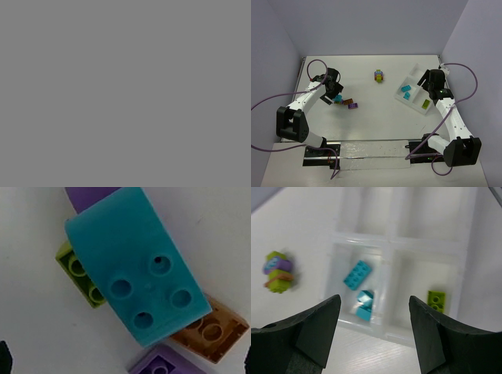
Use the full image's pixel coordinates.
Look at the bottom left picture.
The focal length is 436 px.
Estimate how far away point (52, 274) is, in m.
0.230
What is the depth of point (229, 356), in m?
0.274
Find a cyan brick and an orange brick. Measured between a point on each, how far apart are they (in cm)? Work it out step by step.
Cyan brick: at (135, 277), depth ≈ 15.3 cm
Orange brick: at (217, 332), depth ≈ 25.7 cm
Gap across the image ≈ 5.4 cm
Depth gap = 25.7 − 15.3 = 10.4 cm
Distance = √(gap across the image² + depth gap²) = √(5.4² + 10.4²) = 11.7 cm
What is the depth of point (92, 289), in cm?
19.2
